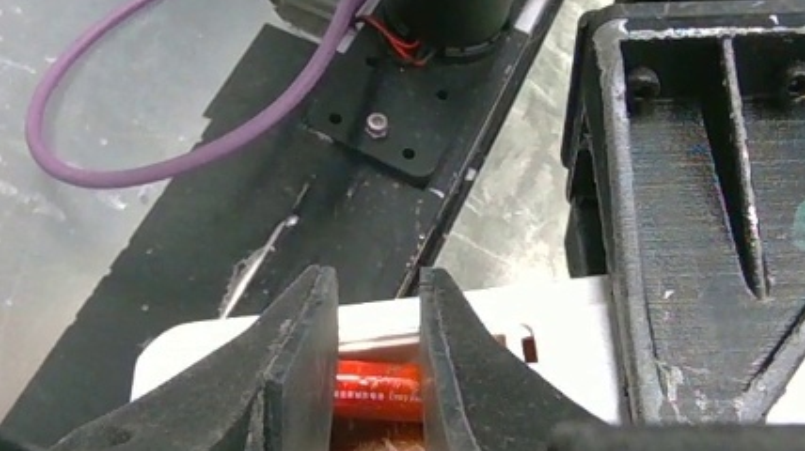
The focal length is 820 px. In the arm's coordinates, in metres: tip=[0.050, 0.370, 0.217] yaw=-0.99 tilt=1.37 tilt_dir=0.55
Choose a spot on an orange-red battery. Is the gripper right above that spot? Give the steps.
Orange-red battery: pixel (377, 386)
Where the gripper would land: (370, 305)
Offset right in the picture ≈ 0.001 m
Offset up in the picture ≈ -0.016 m
Picture right, in the arm's axes = (cos(yaw), sin(yaw)) = (cos(-0.99), sin(-0.99)) = (0.549, -0.836)
Picture up, in the arm's axes = (-sin(yaw), cos(yaw)) = (0.836, 0.549)
Move = offset right * picture right + offset up * picture up = 0.001 * (0.549, -0.836) + (-0.016) * (0.836, 0.549) = (-0.013, -0.010) m
Target = tip + move = (0.050, 0.370) + (-0.013, -0.010) = (0.037, 0.360) m
Distance to move = sqrt((-0.013)^2 + (-0.010)^2) = 0.016 m
Lined up (within 0.02 m)? 0.016 < 0.02, so yes
